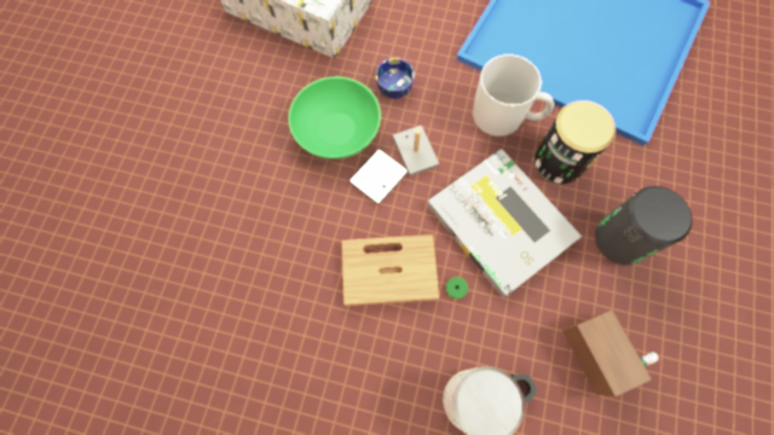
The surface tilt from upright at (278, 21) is 0°.
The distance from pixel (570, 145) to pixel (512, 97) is 17.5 cm.
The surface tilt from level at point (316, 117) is 27°.
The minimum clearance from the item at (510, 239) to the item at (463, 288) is 2.7 cm.
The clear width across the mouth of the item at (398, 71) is 5.5 cm.
